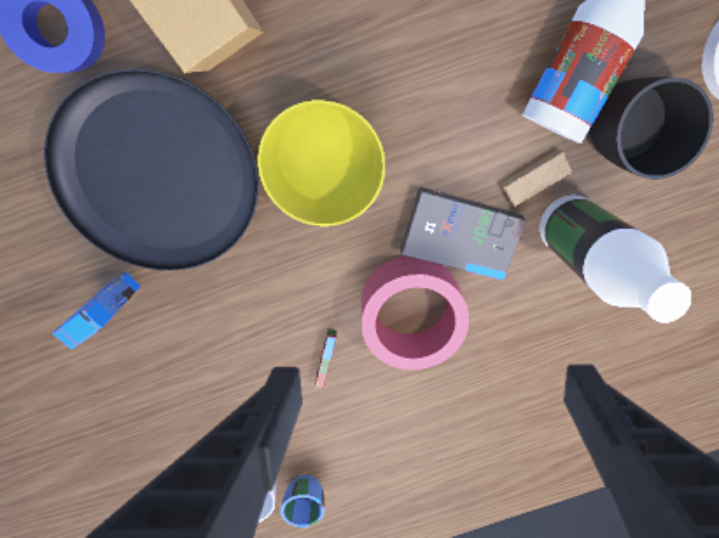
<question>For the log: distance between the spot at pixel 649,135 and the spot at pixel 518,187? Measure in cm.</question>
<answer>13.4 centimetres</answer>
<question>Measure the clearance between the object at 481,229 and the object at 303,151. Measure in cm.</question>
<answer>4.3 centimetres</answer>
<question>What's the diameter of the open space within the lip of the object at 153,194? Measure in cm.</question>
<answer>16.9 centimetres</answer>
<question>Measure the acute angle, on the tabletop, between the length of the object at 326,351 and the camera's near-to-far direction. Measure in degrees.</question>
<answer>15 deg</answer>
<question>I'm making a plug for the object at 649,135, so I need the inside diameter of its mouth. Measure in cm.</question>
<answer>7.5 centimetres</answer>
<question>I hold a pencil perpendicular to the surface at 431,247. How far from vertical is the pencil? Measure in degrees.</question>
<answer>0 deg</answer>
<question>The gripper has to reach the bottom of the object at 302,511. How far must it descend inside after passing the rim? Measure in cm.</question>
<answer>3.1 centimetres</answer>
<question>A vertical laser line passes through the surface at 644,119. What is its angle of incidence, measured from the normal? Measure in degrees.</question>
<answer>0 deg</answer>
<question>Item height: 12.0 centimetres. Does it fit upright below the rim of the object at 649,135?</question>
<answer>No</answer>
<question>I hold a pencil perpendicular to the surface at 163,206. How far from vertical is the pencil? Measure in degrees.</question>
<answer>0 deg</answer>
